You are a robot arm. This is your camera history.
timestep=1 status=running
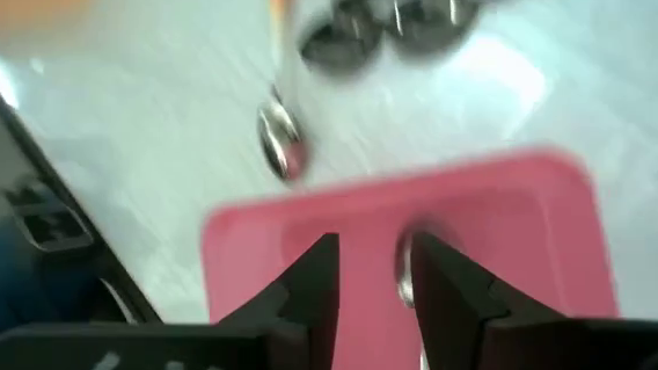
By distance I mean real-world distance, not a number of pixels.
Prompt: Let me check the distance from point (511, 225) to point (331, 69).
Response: ~153mm

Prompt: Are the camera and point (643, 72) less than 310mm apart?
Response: yes

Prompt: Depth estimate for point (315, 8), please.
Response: ~268mm

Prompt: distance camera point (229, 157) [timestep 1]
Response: ~299mm

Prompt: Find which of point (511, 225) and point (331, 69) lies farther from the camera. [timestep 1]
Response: point (331, 69)

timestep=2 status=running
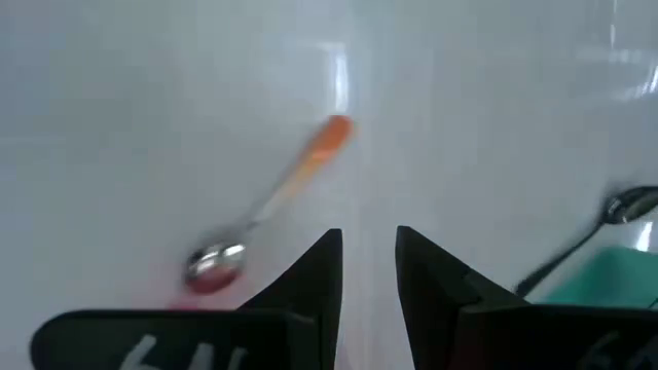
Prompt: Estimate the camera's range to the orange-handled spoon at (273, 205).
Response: ~236mm

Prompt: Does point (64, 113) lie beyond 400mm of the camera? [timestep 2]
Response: no

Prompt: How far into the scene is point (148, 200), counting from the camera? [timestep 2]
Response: ~213mm

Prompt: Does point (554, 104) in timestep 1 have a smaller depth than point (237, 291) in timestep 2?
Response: yes

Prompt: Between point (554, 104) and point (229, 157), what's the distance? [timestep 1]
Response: ~226mm

